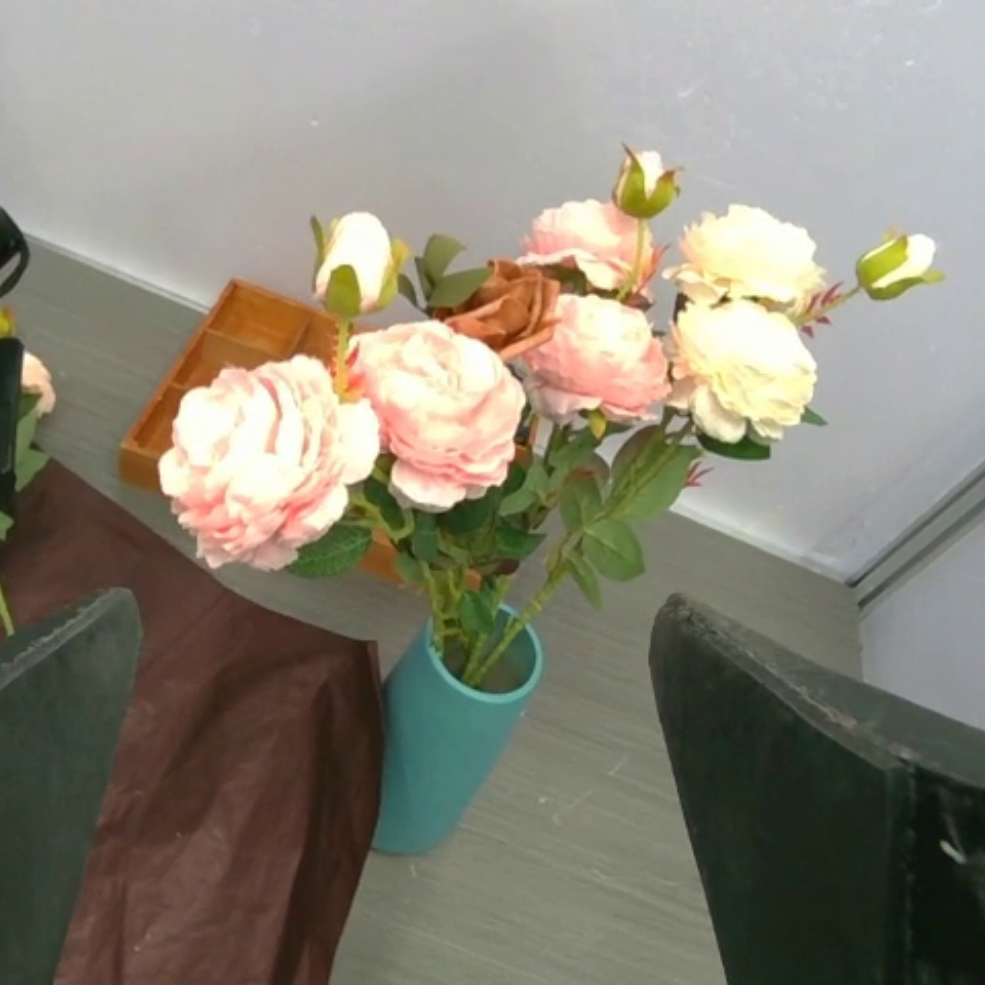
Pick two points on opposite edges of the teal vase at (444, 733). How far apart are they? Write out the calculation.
Actual span: about 7.8 cm
Edge pixels: (384, 701), (496, 761)
Span in the image = sqrt((496 - 384)^2 + (761 - 701)^2) = 127 px
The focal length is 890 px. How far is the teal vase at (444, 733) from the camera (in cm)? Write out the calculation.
Depth = focal length * actual span / span in the image = 890 * 7.8 / 127 = 54.7 cm
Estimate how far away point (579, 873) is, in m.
0.66
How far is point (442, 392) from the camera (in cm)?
31.8
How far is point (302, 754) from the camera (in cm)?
60.5
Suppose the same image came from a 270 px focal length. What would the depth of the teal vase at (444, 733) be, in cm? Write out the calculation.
Depth = focal length * actual span / span in the image = 270 * 7.8 / 127 = 16.6 cm
